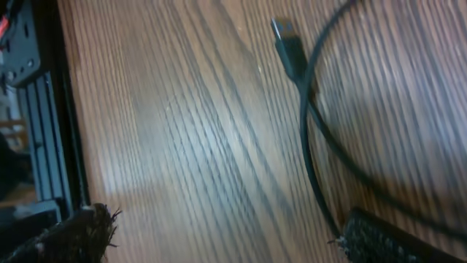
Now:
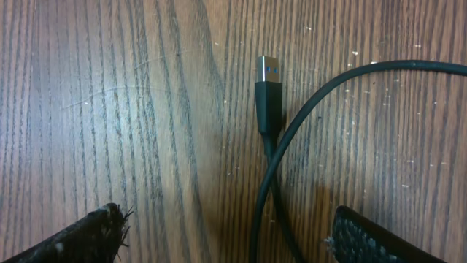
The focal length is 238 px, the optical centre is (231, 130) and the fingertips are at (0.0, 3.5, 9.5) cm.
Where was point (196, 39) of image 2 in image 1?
[224, 32]
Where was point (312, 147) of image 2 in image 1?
[344, 78]
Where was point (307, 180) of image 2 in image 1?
[349, 107]
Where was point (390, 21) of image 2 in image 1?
out of view
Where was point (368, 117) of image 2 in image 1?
[391, 31]
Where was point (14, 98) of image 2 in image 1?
[128, 123]
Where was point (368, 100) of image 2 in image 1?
[385, 16]
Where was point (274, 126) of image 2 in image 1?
[299, 67]
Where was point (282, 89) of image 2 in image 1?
[300, 39]
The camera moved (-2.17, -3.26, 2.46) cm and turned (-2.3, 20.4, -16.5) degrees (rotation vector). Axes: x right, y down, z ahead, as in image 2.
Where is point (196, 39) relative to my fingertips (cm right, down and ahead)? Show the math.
In image 1: (224, 32)
Lens distortion: small
Corrected for the turn = (224, 32) rotated by (2.3, -20.4, 16.5) degrees = (168, 4)
Shift in y = 4 - 39 = -35 px
Pixels from centre = 4 - 130 = -126 px
Depth = (focal length * move down - pixels from centre * move ahead) / shift = (238 * (-3.26) - (-126) * 2.46) / (-35) = (-775.88 - (-309.96)) / (-35) = -465.92 / (-35) = 13.3 cm
Right of the camera = (x - centre x) * depth / focal length = (196 - 231) * 13.3 / 238 = -2.0 cm
Down from the camera = (y - centre y) * depth / focal length = (39 - 130) * 13.3 / 238 = -5.1 cm
From the fingertips = (right, down, depth) - fingertips = (-2.0, -5.1, 13.3) - (0.0, 3.5, 9.5) = (-2.0, -8.6, 3.8) cm
Would closing now pinch that exact spot? no
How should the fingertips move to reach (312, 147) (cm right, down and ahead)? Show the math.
In image 1: (344, 78)
Lens distortion: small
Corrected for the turn = (344, 78) rotated by (2.3, -20.4, 16.5) degrees = (263, 93)
Shift in y = 93 - 147 = -54 px
Pixels from centre = 93 - 130 = -37 px
Depth = (focal length * move down - pixels from centre * move ahead) / shift = (238 * (-3.26) - (-37) * 2.46) / (-54) = (-775.88 - (-91.02)) / (-54) = -684.86 / (-54) = 12.7 cm
Right of the camera = (x - centre x) * depth / focal length = (312 - 231) * 12.7 / 238 = 4.3 cm
Down from the camera = (y - centre y) * depth / focal length = (147 - 130) * 12.7 / 238 = 0.9 cm
From the fingertips = (right, down, depth) - fingertips = (4.3, 0.9, 12.7) - (0.0, 3.5, 9.5) = (4.3, -2.6, 3.2) cm
Would closing now pinch that exact spot? no
